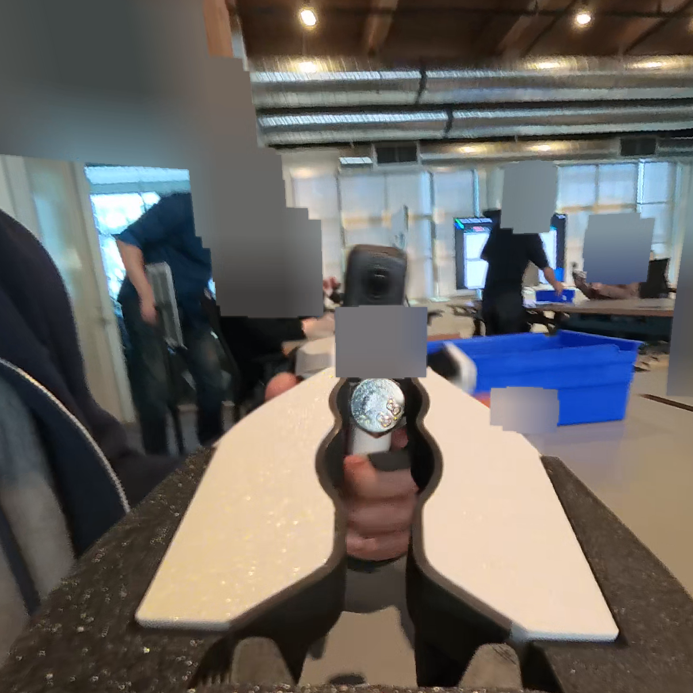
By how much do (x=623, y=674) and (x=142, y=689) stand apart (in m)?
0.060

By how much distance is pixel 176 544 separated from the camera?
0.072 meters

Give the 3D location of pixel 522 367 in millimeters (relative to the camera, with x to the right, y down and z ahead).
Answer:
(216, 31, 554)

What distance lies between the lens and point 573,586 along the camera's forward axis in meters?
0.064

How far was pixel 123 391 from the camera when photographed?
4.220 meters

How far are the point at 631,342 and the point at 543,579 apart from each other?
1.999 ft

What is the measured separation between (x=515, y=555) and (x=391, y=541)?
204mm

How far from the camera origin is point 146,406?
84.51 inches

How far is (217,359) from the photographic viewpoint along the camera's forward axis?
2.192 m

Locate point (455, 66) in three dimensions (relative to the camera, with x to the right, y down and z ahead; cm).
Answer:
(105.8, -261.0, 475.2)

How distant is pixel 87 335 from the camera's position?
376.8cm

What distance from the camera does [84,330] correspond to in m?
3.752

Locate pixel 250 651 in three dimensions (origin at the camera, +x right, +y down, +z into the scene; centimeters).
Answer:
(-1.2, 4.0, 5.6)

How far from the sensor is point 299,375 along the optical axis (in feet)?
0.723

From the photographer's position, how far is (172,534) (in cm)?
7.4
